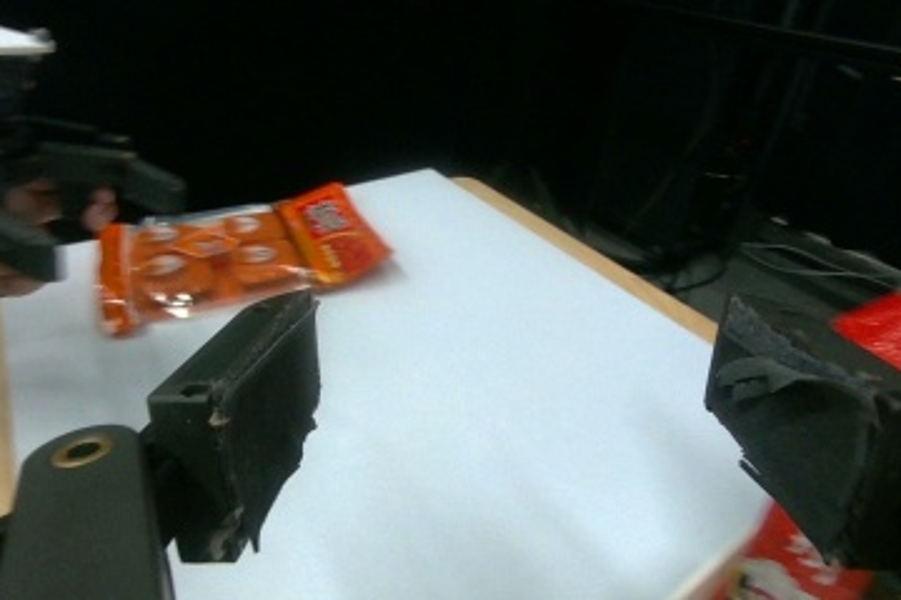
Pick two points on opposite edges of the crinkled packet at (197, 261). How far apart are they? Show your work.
True size ≈ 25.6 cm
Endpoints: (99, 284), (365, 222)
Size in the image = √((365 - 99)² + (284 - 222)²) = 273 px
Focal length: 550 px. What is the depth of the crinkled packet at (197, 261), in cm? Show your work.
Distance = focal length × true size / size in the image = 550 × 25.6 / 273 = 51.6 cm
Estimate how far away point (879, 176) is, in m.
1.760
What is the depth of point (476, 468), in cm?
35.9
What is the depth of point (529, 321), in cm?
49.5
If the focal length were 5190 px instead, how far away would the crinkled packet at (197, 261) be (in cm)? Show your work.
Distance = focal length × true size / size in the image = 5190 × 25.6 / 273 = 486.7 cm
